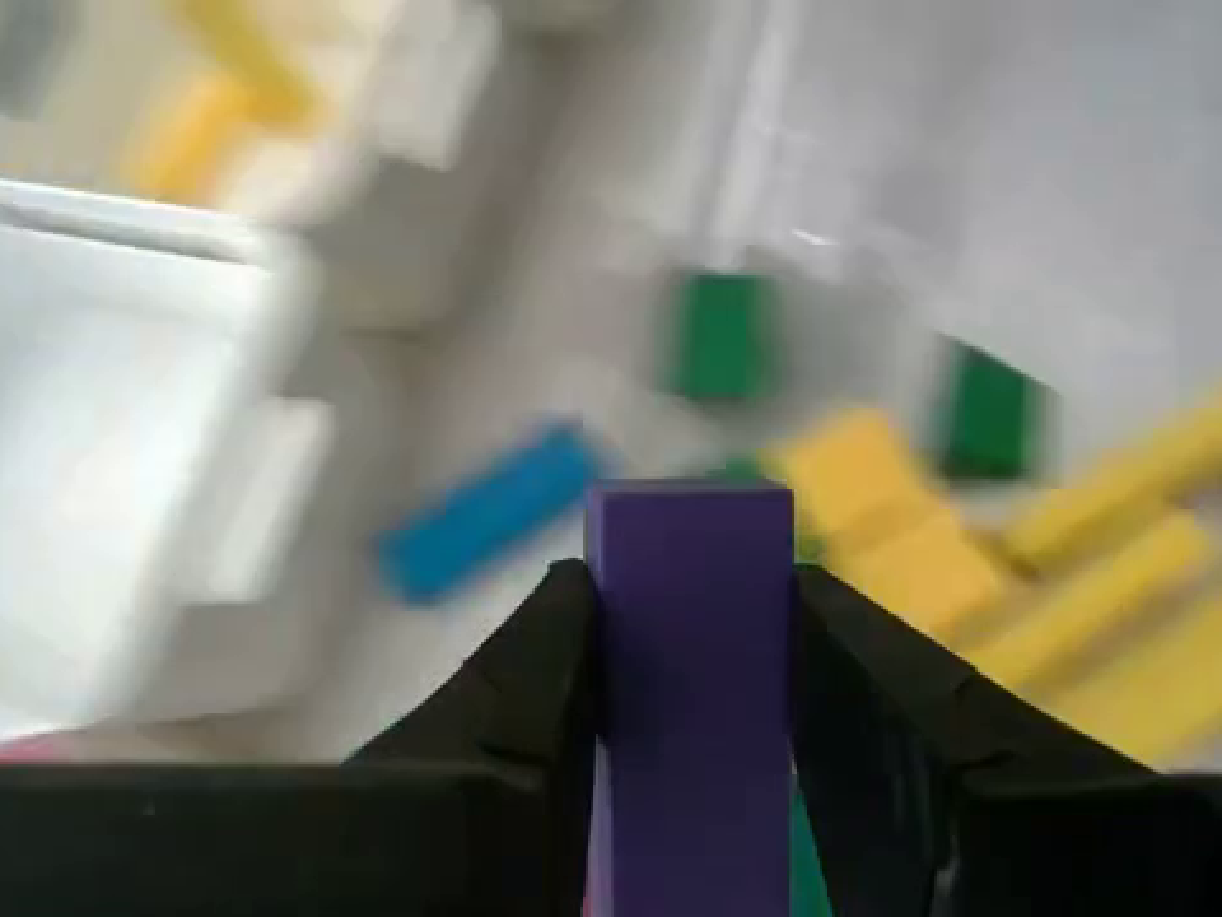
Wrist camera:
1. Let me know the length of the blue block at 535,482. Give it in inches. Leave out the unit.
3
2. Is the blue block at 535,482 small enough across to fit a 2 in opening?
Yep.
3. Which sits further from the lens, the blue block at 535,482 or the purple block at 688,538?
blue block
